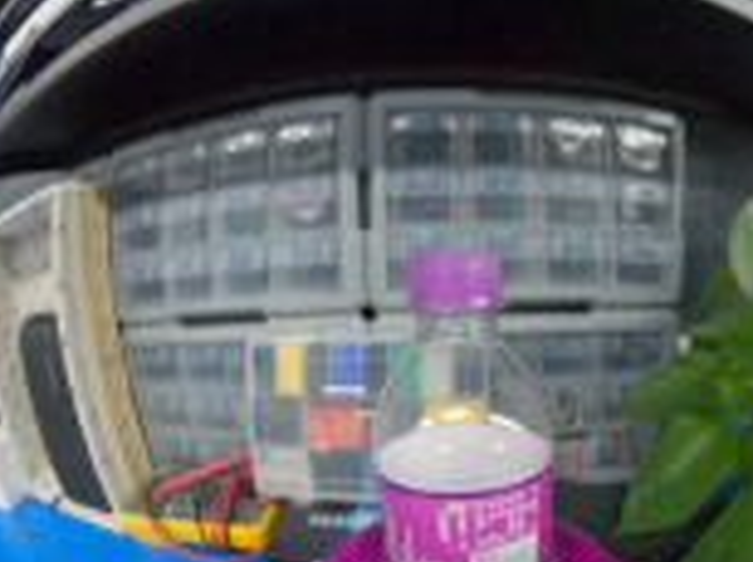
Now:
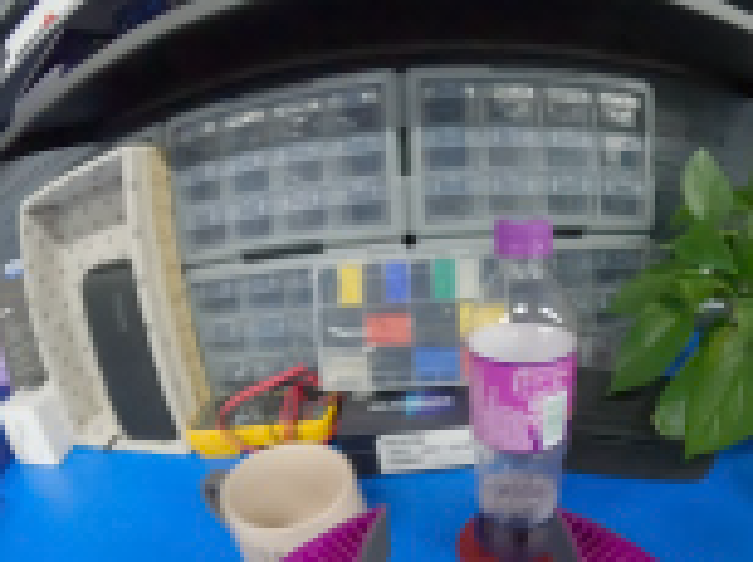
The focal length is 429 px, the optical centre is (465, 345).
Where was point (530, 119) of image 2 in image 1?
[527, 160]
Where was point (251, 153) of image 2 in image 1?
[190, 197]
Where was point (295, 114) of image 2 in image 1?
[239, 150]
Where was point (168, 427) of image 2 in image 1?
[101, 502]
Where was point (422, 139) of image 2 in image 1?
[387, 184]
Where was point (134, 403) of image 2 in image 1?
[71, 468]
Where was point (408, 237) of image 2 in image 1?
[366, 309]
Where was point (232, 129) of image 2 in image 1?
[172, 167]
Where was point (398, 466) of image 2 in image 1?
out of view
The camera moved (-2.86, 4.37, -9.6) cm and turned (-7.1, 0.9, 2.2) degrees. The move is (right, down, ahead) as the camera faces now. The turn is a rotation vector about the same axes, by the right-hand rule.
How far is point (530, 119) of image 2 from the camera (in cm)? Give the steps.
In image 1: (527, 160)
Lens distortion: too large to triangulate
Estimated depth ≈ 39.9 cm
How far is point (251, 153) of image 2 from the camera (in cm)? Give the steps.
In image 1: (190, 197)
Lens distortion: too large to triangulate
Estimated depth ≈ 38.3 cm
